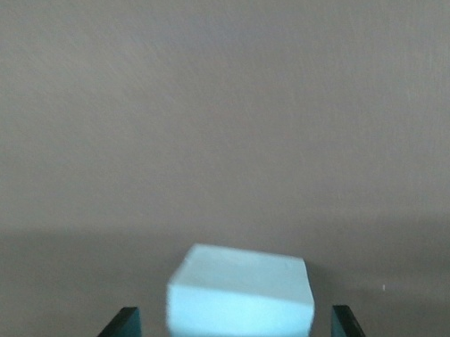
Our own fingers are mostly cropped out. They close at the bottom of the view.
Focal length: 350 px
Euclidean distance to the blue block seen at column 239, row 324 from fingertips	2.1cm.
